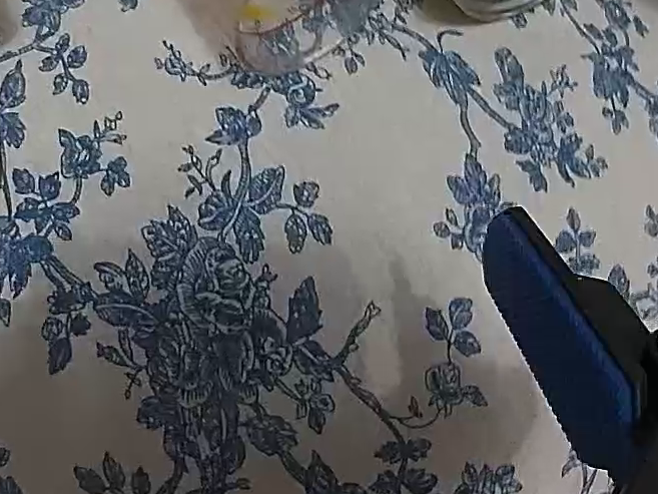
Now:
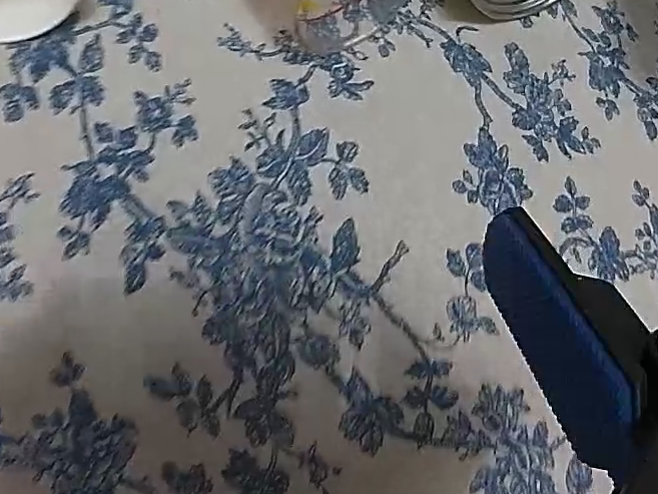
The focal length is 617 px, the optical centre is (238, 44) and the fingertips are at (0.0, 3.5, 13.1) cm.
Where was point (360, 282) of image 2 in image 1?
[321, 353]
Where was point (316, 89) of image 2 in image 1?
[270, 118]
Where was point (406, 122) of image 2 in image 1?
[377, 153]
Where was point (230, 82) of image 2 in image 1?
[169, 113]
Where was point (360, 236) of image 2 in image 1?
[321, 298]
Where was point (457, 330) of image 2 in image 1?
[438, 402]
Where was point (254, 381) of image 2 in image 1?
[199, 470]
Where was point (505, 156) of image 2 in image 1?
[496, 188]
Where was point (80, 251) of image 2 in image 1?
[0, 321]
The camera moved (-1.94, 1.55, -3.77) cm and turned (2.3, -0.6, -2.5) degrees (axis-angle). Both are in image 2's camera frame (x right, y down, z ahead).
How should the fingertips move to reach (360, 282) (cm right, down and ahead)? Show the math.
In image 1: (321, 353)
Lens distortion: too large to triangulate
Depth ≈ 19.2 cm
Right of the camera ≈ 4.0 cm
Down from the camera ≈ 7.9 cm
From the fingertips = (right, down, depth) - fingertips = (4.0, 7.9, 19.2) - (0.0, 3.5, 13.1) = (4.0, 4.4, 6.1) cm
Would closing now pinch that exact spot? no
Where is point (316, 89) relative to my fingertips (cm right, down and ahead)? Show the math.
In image 1: (270, 118)
Lens distortion: small
Corrected for the turn = (270, 118) rotated by (-2.3, 0.6, 2.5) degrees = (273, 145)
Parallax in y = 145 - 89 = 56 px
Pixels from centre = 145 - 44 = 101 px
Depth = (focal length * move down - pixels from centre * move ahead) / parallax = (617 * 1.55 - 101 * (-3.77)) / 56 = (956.35 - (-380.77)) / 56 = 1337.12 / 56 = 23.9 cm
Right of the camera = (x - centre x) * depth / focal length = (316 - 238) * 23.9 / 617 = 3.0 cm
Down from the camera = (y - centre y) * depth / focal length = (89 - 44) * 23.9 / 617 = 1.7 cm
From the fingertips = (right, down, depth) - fingertips = (3.0, 1.7, 23.9) - (0.0, 3.5, 13.1) = (3.0, -1.8, 10.8) cm
Would closing now pinch that exact spot? no
